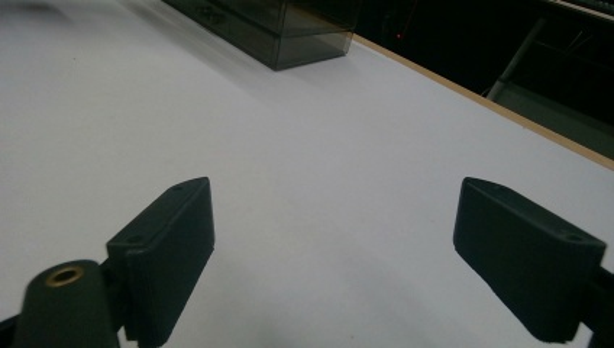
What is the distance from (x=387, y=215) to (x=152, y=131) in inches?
6.71

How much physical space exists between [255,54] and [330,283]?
270 mm

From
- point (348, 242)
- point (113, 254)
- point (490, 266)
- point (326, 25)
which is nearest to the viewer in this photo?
point (113, 254)

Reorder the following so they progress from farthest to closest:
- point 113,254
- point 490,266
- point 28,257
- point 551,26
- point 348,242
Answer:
point 551,26
point 348,242
point 28,257
point 490,266
point 113,254

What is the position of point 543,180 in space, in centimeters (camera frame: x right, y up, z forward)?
(22.0, -0.6, 29.0)

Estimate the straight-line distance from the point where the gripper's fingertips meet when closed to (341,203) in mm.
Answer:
96

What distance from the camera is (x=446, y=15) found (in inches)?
67.32

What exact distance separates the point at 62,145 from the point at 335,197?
0.562 feet

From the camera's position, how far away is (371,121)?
0.302 m

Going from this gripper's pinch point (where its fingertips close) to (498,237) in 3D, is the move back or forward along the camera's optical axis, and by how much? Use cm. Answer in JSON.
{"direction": "back", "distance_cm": 3.0}

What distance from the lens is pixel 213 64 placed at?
1.045 feet

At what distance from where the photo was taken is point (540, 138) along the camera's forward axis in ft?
1.191

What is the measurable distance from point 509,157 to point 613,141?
59.04 inches

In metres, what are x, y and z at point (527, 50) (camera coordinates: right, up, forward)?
(0.983, 0.550, 1.388)

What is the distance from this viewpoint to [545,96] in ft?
4.670

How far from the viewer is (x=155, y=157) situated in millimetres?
200

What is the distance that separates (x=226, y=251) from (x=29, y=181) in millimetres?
111

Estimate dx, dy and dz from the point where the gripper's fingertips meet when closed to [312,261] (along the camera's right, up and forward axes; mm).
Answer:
(-6, -40, 55)

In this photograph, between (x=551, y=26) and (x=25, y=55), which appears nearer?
(x=25, y=55)

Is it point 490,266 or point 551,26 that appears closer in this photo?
point 490,266

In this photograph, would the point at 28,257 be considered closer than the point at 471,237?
No

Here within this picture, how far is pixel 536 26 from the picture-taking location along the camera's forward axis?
1334 mm

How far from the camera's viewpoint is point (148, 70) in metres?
0.281

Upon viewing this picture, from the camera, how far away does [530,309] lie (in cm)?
7.4

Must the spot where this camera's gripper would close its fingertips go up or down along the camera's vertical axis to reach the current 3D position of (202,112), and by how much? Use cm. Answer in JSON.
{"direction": "up", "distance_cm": 5.5}

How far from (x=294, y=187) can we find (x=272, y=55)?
0.180 metres

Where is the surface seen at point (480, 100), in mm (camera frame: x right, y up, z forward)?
(251, 106, 453)
